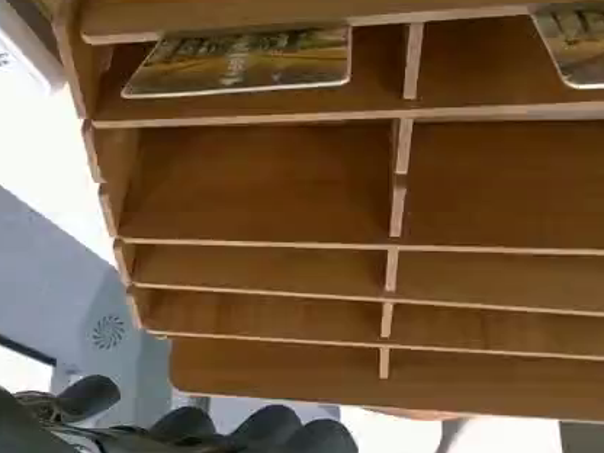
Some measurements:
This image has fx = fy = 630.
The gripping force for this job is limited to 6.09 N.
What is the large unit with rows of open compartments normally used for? Holding and organising items
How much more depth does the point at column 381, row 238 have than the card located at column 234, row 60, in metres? About 0.065 m.
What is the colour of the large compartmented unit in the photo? The large compartmented unit is brown.
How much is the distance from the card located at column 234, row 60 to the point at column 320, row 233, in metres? About 0.084 m.
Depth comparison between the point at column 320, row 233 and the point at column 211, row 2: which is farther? The point at column 320, row 233.
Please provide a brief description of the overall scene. A large unit divided into rows of open compartments fills most of the view. Two flat printed items are visible in the upper compartments, while the other compartments in view appear empty. Dark rounded gripper parts are visible along the lower left edge, and a round pattern of slots can be seen on a pale surface behind.
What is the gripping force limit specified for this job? The gripping force limit is 6.09 N.
